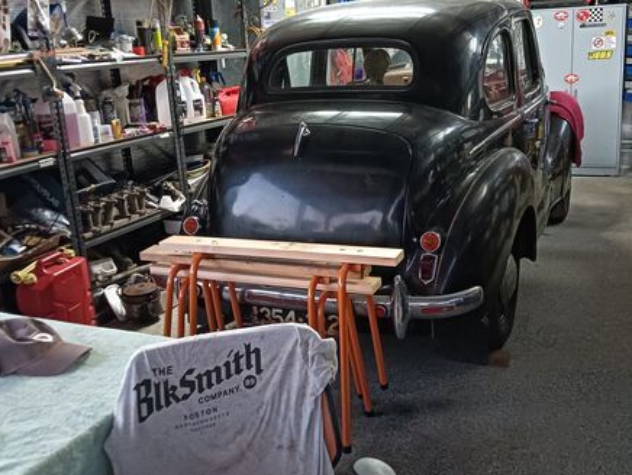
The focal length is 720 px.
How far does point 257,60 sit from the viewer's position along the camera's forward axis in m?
3.90

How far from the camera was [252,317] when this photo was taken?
10.9 ft

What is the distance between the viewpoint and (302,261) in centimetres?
290

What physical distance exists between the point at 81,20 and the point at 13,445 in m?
3.91

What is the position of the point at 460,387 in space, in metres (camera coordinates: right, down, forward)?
(0.68, 0.71, 3.36)

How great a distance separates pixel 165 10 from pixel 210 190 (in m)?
1.98

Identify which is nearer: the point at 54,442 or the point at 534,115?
the point at 54,442

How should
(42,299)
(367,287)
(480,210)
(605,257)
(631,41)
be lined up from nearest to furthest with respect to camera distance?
(367,287)
(480,210)
(42,299)
(605,257)
(631,41)

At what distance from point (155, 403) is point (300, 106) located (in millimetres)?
2240

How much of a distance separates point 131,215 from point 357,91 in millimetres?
1902

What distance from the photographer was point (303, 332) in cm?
163

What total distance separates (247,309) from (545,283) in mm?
2225

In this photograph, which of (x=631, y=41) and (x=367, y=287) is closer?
(x=367, y=287)

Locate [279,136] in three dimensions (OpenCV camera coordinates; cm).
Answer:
(-17, -47, 331)

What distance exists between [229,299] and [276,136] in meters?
0.78

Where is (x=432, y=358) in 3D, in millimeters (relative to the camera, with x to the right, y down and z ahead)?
(605, 626, 3688)

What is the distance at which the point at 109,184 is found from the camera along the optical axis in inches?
187

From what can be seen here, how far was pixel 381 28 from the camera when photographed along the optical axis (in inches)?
140

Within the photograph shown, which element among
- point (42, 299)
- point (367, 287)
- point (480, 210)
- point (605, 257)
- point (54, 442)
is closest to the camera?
point (54, 442)

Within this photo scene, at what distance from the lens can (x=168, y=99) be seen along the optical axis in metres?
4.95

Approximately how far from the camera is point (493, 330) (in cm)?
345

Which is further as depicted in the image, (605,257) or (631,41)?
(631,41)

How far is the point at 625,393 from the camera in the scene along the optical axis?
319 centimetres
